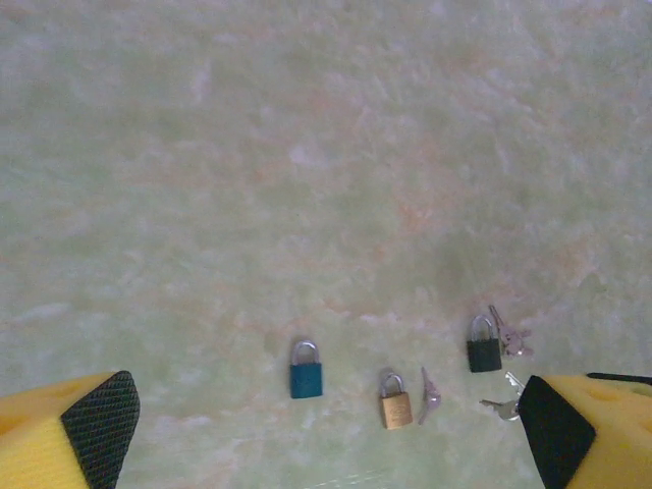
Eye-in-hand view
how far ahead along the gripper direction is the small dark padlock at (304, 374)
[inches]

Around 6in to go.

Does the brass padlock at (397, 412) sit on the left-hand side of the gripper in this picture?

Nope.

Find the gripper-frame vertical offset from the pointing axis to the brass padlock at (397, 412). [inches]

It's 8in down.

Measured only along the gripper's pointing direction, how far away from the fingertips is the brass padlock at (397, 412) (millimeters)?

About 150mm.

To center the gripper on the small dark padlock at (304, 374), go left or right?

Looks like left.

